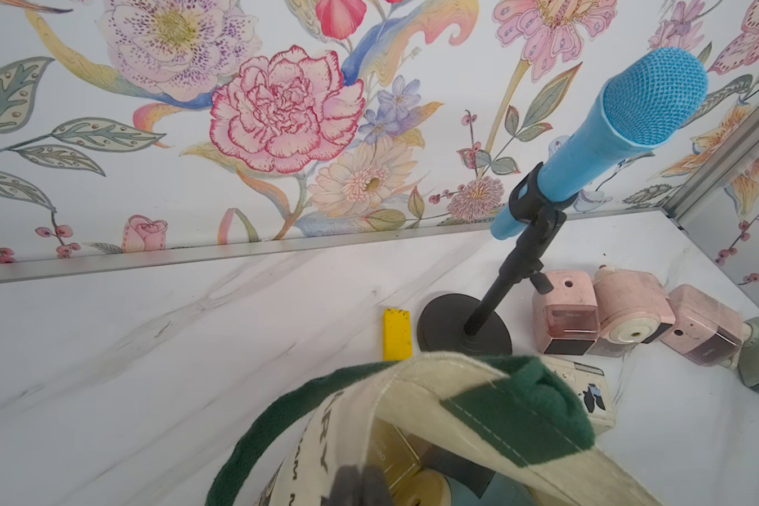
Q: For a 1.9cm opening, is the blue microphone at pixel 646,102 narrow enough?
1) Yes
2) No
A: 2)
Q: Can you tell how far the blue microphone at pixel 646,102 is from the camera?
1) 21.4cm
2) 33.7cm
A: 1)
